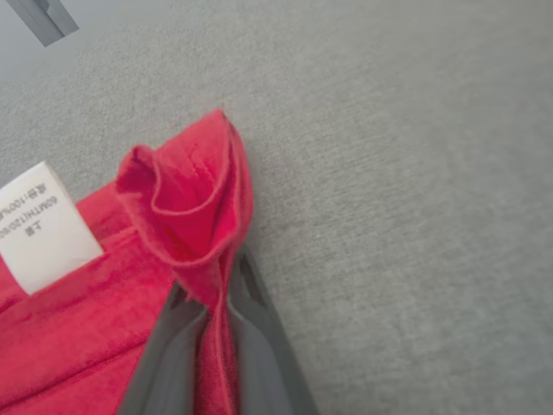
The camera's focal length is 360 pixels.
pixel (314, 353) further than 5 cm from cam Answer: Yes.
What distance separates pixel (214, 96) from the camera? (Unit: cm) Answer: About 15.2 cm.
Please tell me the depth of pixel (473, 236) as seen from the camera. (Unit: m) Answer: Looks like 0.096 m.
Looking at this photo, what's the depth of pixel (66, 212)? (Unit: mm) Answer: Around 97 mm.
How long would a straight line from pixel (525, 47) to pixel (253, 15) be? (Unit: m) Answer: About 0.116 m.
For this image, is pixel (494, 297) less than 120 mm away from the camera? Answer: Yes.
